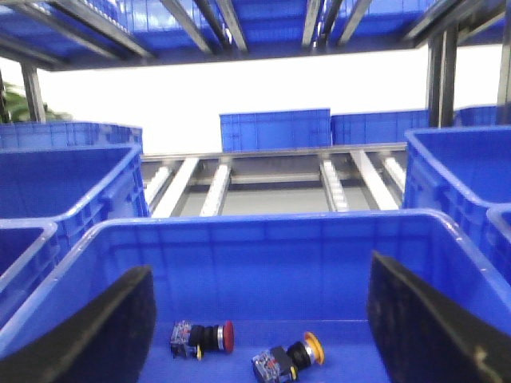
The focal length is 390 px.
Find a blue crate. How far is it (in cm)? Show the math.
Pixel: (293, 129)
Endpoints: (222, 133), (329, 127)
Apparent span = √((329 − 222)² + (133 − 127)²) = 107 px
True span ≈ 41.4 cm
Distance = focal length × true span / apparent span = 390 × 41.4 / 107 = 150.9 cm
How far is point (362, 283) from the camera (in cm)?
51.1
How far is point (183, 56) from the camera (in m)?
2.096
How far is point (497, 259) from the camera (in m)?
0.442
